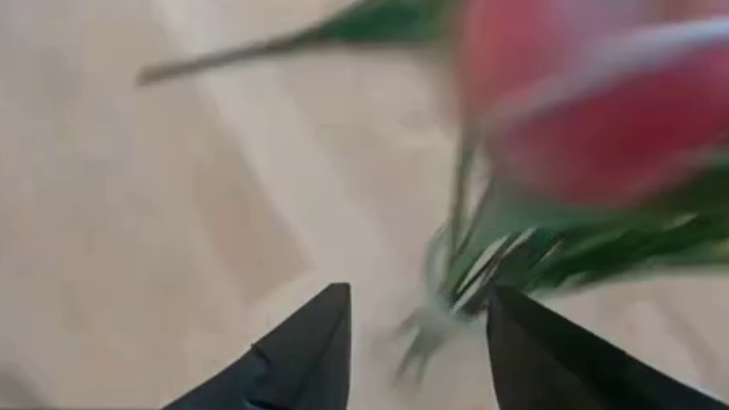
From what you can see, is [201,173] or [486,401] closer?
[486,401]

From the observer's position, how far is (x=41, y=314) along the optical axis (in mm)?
309

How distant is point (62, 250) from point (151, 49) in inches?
6.31

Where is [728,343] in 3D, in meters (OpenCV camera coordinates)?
(0.237, 0.090, 0.335)

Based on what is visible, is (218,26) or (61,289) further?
(218,26)

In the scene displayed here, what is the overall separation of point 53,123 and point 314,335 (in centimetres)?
35.8

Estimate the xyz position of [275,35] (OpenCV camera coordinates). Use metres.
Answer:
(-0.068, -0.130, 0.407)

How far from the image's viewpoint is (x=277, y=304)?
1.060 feet

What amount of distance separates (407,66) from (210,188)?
0.573 feet

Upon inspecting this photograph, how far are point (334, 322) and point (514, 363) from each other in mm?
32

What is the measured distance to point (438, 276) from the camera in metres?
0.338

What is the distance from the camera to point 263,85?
387 mm

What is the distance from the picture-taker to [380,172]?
1.201ft

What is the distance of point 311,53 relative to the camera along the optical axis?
40.3cm

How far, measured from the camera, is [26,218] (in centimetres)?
33.3

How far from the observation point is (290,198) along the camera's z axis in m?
0.352

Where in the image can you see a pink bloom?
(633, 62)

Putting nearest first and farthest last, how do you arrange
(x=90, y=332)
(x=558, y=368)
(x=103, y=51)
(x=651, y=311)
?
(x=558, y=368), (x=90, y=332), (x=651, y=311), (x=103, y=51)
